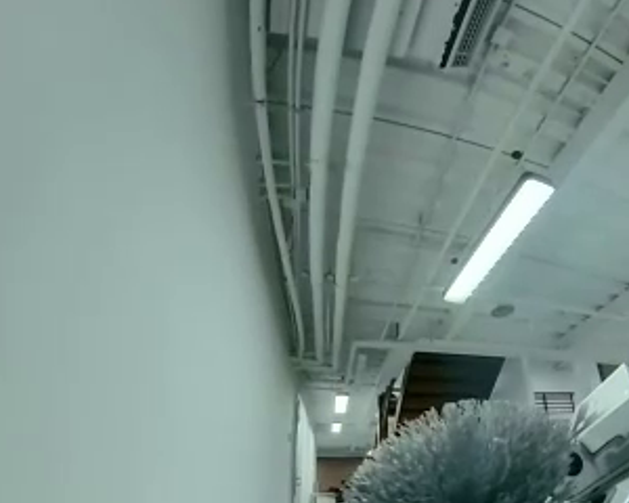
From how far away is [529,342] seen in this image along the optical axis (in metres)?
2.992

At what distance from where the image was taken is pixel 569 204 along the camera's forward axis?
5.467 ft

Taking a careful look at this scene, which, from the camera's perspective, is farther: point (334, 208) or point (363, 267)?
point (363, 267)

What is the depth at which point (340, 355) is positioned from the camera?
3301mm

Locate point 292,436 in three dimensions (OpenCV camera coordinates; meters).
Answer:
(-0.358, 1.967, 3.196)

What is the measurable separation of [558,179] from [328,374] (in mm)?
3083

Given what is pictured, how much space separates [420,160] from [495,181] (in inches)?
18.45

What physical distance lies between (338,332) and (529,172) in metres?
1.896

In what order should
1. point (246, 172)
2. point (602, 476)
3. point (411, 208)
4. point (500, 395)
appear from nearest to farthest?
point (602, 476)
point (246, 172)
point (411, 208)
point (500, 395)

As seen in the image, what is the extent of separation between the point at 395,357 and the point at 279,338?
1.368 meters

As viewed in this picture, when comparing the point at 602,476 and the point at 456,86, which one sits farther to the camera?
the point at 456,86

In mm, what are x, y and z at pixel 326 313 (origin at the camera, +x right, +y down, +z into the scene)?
(80, 484, 2566)

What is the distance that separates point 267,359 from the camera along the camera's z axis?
7.318 feet

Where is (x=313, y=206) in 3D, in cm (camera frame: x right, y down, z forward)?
(-0.7, -22.0, 165.9)

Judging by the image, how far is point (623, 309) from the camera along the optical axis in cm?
222.2

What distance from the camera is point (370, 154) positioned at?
5.865 feet

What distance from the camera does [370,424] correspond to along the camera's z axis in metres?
3.783

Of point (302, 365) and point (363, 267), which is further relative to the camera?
point (302, 365)

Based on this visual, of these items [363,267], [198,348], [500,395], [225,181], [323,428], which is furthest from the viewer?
[323,428]

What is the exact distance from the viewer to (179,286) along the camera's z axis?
1.027 meters

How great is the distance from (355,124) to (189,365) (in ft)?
3.511

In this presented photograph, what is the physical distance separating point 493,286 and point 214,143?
228.5cm

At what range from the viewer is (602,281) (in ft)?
6.799
